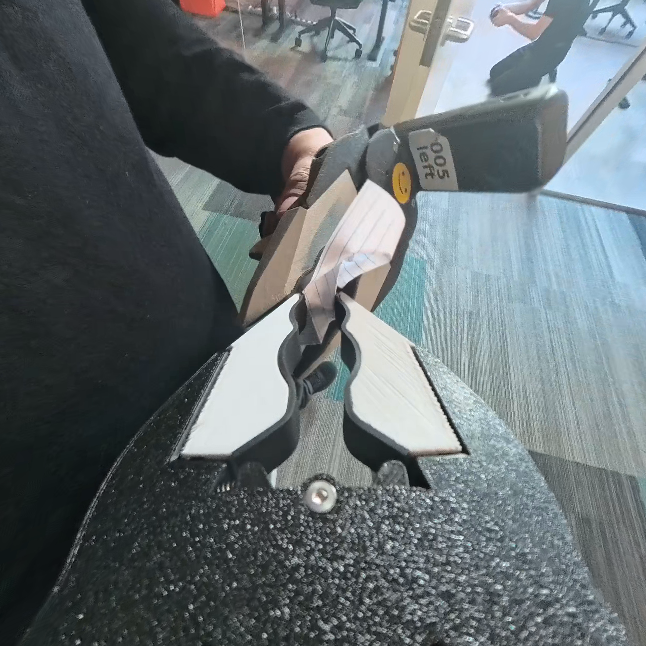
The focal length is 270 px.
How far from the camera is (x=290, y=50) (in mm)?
2703

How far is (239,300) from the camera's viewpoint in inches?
53.27

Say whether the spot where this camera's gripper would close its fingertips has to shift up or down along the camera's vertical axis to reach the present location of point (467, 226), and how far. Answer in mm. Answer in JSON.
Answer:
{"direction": "up", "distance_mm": 598}

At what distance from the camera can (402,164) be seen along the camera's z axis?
18.0 cm

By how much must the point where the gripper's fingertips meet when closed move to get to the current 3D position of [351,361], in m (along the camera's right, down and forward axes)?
(0.011, 0.029, -0.049)

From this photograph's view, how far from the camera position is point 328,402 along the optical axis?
1160mm

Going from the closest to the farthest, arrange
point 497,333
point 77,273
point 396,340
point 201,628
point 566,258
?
point 201,628 < point 396,340 < point 77,273 < point 497,333 < point 566,258

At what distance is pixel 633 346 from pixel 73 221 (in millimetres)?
2151

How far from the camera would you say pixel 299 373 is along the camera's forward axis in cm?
15.0

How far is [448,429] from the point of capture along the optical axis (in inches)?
2.71

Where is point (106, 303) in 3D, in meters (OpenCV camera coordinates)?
(-0.118, -0.010, 0.147)

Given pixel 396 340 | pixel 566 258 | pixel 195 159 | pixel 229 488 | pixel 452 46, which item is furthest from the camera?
pixel 566 258

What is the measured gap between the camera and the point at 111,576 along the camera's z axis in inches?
1.66

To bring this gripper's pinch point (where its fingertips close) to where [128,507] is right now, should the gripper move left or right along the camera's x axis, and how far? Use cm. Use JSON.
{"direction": "left", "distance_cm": 3.8}

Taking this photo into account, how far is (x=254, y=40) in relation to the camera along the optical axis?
2.753 m

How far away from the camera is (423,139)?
172 mm

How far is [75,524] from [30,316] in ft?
0.328

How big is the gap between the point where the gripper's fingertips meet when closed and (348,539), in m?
0.118

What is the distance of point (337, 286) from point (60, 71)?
15.2 cm

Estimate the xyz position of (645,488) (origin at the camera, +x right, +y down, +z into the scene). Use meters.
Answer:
(1.299, 0.665, 1.090)

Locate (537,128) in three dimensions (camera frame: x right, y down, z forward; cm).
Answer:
(9.9, -9.0, 12.5)

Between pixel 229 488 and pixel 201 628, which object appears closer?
pixel 201 628

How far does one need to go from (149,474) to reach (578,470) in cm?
160.6

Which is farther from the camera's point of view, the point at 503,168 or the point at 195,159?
the point at 195,159

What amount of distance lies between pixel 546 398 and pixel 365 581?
5.244 ft

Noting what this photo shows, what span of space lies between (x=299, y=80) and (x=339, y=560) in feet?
10.738

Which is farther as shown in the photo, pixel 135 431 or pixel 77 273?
pixel 135 431
